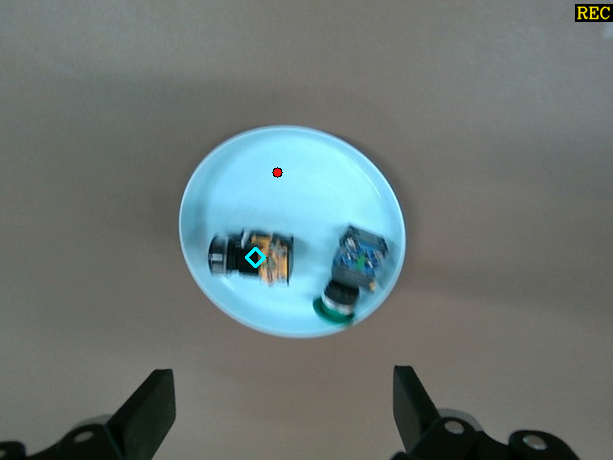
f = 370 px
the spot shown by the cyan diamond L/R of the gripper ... left
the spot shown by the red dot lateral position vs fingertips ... left by 0.6 inches
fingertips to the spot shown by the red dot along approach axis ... 5.5 inches
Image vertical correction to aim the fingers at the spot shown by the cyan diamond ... up
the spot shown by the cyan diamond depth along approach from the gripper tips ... 5.4 inches
